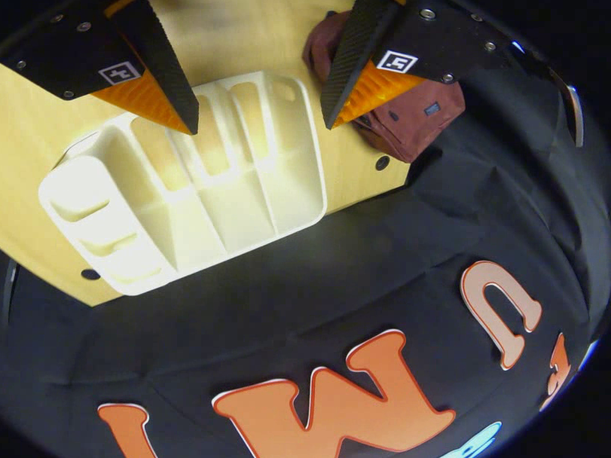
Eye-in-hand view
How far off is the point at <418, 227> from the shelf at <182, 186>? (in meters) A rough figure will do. Straight line: 0.58 meters.
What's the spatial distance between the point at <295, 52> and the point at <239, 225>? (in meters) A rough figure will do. That's roughly 0.35 meters.
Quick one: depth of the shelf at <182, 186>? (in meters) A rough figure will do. 0.39 meters or so.
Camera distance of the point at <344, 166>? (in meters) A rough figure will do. Roughly 0.58 meters.
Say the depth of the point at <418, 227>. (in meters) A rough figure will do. Close to 0.61 meters.
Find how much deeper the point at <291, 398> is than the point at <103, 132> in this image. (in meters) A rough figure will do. The point at <291, 398> sits 0.09 meters further back.
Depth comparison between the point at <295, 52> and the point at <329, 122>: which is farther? The farther one is the point at <295, 52>.
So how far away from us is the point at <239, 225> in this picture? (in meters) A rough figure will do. Estimated at 0.36 meters.
